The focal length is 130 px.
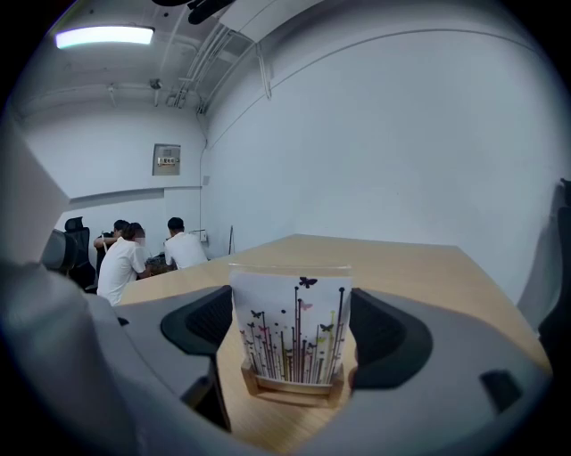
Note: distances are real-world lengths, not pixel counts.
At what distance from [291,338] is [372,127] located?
34.52 inches

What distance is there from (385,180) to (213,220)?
2.264m

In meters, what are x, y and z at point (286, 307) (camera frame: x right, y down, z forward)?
(-0.001, 0.054, 0.080)

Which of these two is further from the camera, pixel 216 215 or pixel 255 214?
pixel 216 215

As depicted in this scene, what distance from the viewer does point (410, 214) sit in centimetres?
52.2

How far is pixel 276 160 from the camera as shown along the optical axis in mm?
1016

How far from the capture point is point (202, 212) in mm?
2132

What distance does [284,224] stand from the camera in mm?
1069

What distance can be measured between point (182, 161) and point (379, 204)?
8.716 ft

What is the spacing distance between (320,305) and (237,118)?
6.132 ft

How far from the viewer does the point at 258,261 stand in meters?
0.537

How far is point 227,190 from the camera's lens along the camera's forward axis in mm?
1582

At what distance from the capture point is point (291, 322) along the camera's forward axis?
80 millimetres

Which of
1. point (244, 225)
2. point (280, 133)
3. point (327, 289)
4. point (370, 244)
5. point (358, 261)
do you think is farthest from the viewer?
point (244, 225)

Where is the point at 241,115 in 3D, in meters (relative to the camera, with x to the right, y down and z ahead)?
(-0.537, -1.242, 1.229)

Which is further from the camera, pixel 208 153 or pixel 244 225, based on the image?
pixel 208 153

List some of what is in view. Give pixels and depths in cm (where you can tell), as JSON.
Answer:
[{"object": "white card", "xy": [292, 323], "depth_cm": 8.0}, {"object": "small wooden holder", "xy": [292, 391]}]

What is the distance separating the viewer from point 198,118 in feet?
5.817
